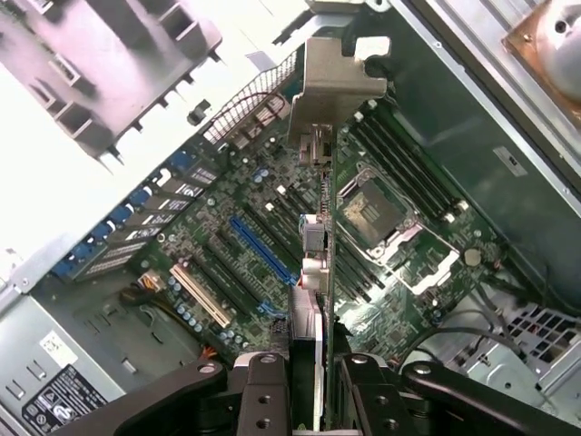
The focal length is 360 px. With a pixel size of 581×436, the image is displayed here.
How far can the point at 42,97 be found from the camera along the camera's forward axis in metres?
0.379

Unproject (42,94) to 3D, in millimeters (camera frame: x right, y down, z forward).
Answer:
(-266, -137, 379)

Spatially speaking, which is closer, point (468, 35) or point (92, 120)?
point (92, 120)

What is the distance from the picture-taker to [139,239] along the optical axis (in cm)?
35.1

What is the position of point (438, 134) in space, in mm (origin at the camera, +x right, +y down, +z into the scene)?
(147, -87, 353)

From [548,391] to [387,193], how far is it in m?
0.238

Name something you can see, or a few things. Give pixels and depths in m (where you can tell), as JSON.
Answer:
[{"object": "gpu", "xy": [316, 272], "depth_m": 0.146}, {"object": "board", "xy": [436, 272]}]

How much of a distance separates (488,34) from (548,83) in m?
0.091

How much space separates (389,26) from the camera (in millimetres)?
268

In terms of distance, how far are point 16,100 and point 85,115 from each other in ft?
0.330

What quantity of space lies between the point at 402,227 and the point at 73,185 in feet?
1.238

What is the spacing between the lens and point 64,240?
24.3 centimetres

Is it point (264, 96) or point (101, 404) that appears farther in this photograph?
point (264, 96)

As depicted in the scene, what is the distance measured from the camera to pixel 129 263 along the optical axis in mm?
393

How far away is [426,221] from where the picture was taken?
1.295 ft

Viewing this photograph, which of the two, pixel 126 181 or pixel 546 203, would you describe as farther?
pixel 546 203

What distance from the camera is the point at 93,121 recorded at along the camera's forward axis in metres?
0.371

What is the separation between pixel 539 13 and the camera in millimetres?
409
